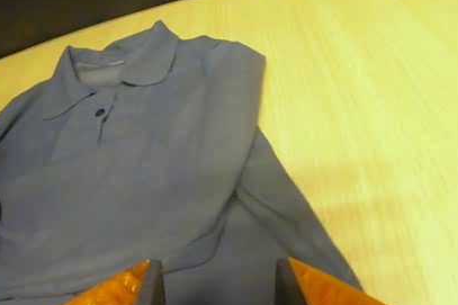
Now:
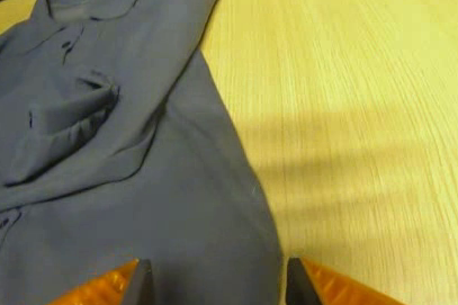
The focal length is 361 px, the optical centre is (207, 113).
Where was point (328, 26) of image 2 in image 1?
[385, 95]
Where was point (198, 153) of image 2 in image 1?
[281, 242]
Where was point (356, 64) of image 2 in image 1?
[420, 137]
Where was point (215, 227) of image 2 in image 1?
out of view
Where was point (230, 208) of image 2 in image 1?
hidden
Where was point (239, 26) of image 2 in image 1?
[293, 96]
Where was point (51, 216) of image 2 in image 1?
out of view
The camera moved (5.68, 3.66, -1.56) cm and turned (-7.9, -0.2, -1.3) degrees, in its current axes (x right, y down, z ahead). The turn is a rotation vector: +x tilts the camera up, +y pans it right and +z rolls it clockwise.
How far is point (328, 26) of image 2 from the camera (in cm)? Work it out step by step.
Match in image 1: (385, 95)
Lens distortion: too large to triangulate
Depth by eye ≈ 32.9 cm
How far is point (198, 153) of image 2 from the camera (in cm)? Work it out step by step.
Match in image 1: (281, 242)
Lens distortion: too large to triangulate
Depth by eye ≈ 25.9 cm
